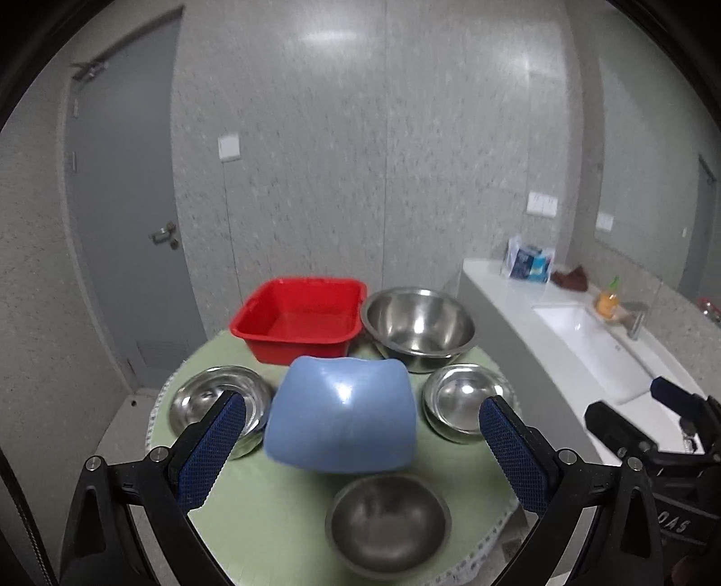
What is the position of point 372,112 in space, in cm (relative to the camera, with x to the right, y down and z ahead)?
(2.9, -63.9, 72.3)

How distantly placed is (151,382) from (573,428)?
1995 mm

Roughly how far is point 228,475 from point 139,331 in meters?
1.30

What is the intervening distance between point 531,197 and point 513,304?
0.43 m

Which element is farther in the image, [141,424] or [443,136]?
[141,424]

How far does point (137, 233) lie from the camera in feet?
2.83

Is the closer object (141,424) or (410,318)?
(410,318)

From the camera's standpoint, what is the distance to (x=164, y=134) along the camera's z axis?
26.62 inches

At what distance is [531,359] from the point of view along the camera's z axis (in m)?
0.69

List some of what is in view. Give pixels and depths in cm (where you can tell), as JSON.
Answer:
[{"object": "dull grey steel bowl", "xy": [386, 518], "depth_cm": 26.3}, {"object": "squarish light-blue plastic plate", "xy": [339, 417]}, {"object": "small steel bowl", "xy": [195, 398]}, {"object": "large stainless-steel mixing bowl", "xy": [420, 327]}, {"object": "round table", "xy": [279, 508], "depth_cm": 27.8}, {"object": "red rectangular plastic tub", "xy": [298, 317]}]

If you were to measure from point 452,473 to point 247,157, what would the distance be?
991 millimetres

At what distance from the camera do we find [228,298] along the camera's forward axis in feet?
3.35

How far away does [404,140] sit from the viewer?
778 mm

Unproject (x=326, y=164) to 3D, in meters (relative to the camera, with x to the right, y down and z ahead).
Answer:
(-0.119, -0.478, 0.805)

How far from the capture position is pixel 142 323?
1095 millimetres

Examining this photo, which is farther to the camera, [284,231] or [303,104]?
[284,231]

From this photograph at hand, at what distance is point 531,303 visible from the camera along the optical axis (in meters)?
0.90

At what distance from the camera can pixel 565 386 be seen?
54.6 centimetres
